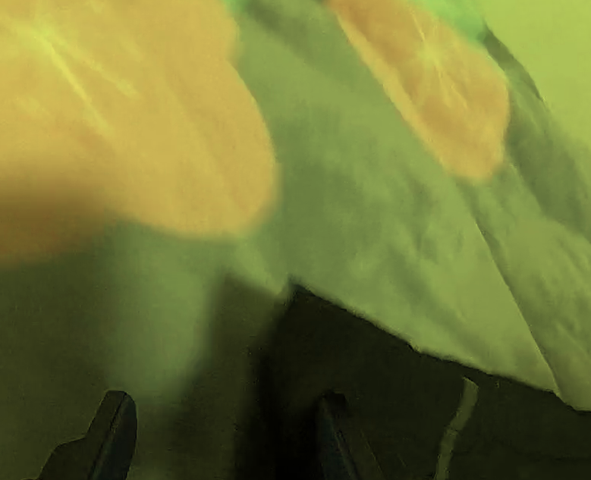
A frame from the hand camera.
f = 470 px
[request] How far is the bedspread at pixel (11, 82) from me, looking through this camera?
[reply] 14.7cm
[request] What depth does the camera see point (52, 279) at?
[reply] 13.2cm
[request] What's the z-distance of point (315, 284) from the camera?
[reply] 20.0cm
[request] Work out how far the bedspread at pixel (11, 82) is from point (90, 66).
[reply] 3.5cm
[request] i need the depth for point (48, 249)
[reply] 13.5cm
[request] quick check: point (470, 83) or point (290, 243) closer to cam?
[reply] point (290, 243)
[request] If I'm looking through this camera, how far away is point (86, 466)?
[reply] 7.6cm
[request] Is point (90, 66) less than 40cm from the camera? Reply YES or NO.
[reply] YES
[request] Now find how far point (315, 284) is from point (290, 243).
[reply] 2.1cm
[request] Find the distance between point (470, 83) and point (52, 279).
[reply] 36.1cm
